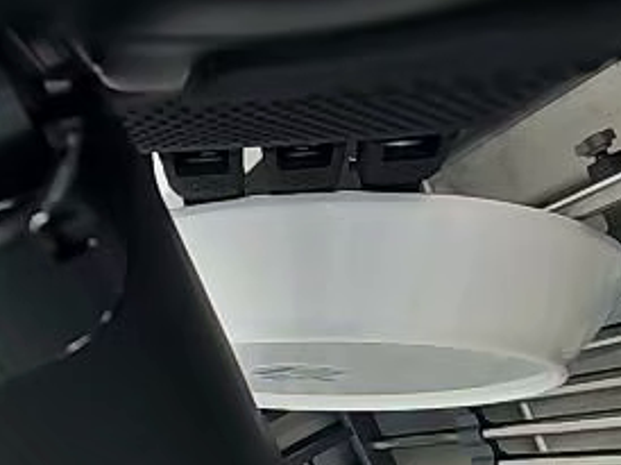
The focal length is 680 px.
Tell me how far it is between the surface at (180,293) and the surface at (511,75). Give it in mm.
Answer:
Just about 35 mm.
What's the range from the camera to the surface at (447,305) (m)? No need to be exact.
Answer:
The camera is 0.16 m from the surface at (447,305).
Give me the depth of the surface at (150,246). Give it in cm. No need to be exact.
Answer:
I'd estimate 6 cm.
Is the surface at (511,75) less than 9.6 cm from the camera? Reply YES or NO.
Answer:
YES.
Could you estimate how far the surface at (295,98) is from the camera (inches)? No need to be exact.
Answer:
Roughly 3 in from the viewpoint.
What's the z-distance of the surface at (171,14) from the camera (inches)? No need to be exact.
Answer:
It's roughly 2 in from the lens.
